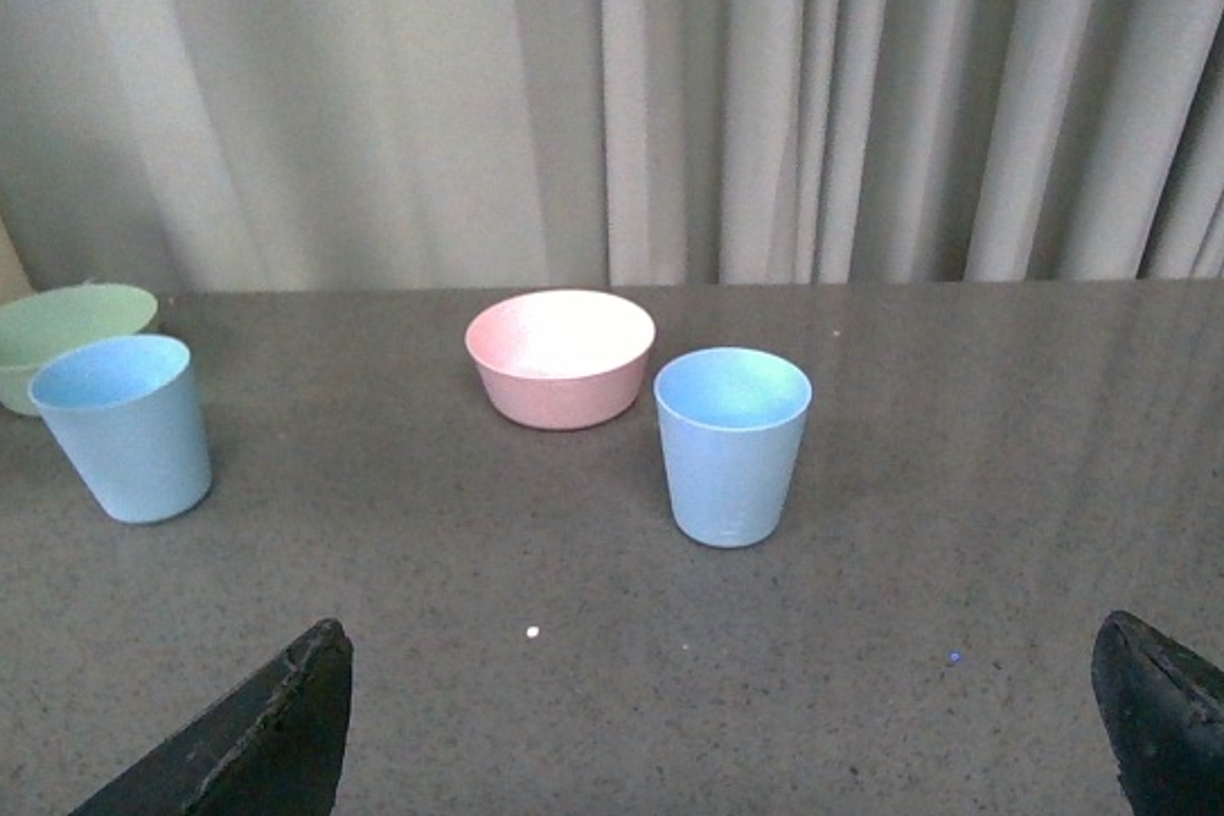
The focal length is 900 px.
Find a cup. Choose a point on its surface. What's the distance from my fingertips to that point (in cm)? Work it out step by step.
Where the fingertips would meet: at (715, 640), depth ≈ 10.0 cm
Cup: at (731, 404), depth ≈ 48.4 cm
Forward = object depth - fingertip depth = 48.4 - 10.0 = 38.4 cm
Right of the fingertips ≈ 3.8 cm
Down from the fingertips ≈ -4.1 cm
Total distance = √(forward² + right² + down²) = √(38.4² + 3.8² + (-4.1)²) = 38.8 cm
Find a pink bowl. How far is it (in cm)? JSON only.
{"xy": [557, 355], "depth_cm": 63.0}
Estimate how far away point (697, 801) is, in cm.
34.6
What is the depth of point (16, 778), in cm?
35.5
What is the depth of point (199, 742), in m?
0.076
